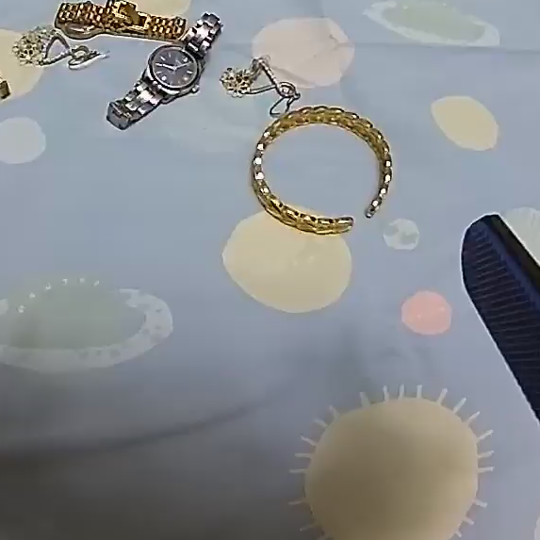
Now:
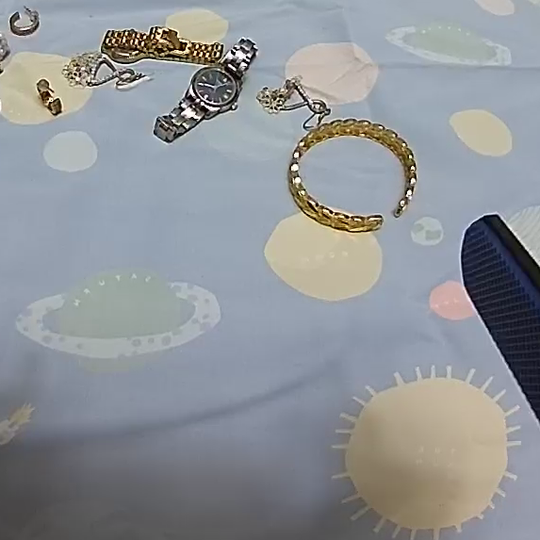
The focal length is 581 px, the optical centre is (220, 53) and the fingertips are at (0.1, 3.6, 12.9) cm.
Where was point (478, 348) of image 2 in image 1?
[451, 365]
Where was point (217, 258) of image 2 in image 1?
[169, 263]
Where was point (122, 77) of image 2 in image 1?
[75, 55]
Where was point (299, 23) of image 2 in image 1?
out of view
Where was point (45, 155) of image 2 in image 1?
out of view
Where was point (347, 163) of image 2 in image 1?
[316, 155]
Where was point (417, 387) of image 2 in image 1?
[384, 408]
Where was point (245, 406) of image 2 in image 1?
[200, 426]
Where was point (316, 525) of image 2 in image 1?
out of view
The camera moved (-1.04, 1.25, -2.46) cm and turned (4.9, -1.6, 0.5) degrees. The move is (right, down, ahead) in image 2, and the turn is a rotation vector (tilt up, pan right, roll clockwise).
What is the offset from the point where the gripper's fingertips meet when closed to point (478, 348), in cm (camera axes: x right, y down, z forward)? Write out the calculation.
Match in image 1: (451, 365)
Lens distortion: large, but it has little effect on this depth
With the camera's turn undone = (451, 365) rotated by (-4.9, 1.6, -0.5) degrees = (486, 434)
Disparity in y = 434 - 348 = 86 px
Pixels from centre = 434 - 53 = 381 px
Depth = (focal length * move down - pixels from centre * move ahead) / disparity = (581 * 1.25 - 381 * (-2.46)) / 86 = (726.25 - (-937.26)) / 86 = 1663.51 / 86 = 19.3 cm
Right of the camera ≈ 10.3 cm
Down from the camera ≈ 11.7 cm
Offset = (right, down, depth) - fingertips = (10.3, 11.7, 19.3) - (0.1, 3.6, 12.9) = (10.2, 8.1, 6.4) cm
Would closing now pinch that exact spot? no
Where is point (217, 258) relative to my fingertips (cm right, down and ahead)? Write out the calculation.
Match in image 1: (169, 263)
Lens distortion: small
With the camera's turn undone = (169, 263) rotated by (-4.9, 1.6, -0.5) degrees = (186, 321)
Disparity in y = 321 - 258 = 63 px
Pixels from centre = 321 - 53 = 268 px
Depth = (focal length * move down - pixels from centre * move ahead) / disparity = (581 * 1.25 - 268 * (-2.46)) / 63 = (726.25 - (-659.28)) / 63 = 1385.53 / 63 = 22.0 cm
Right of the camera ≈ -0.1 cm
Down from the camera ≈ 8.1 cm
Offset = (right, down, depth) - fingertips = (-0.1, 8.1, 22.0) - (0.1, 3.6, 12.9) = (-0.2, 4.5, 9.1) cm
Would closing now pinch that exact spot? no
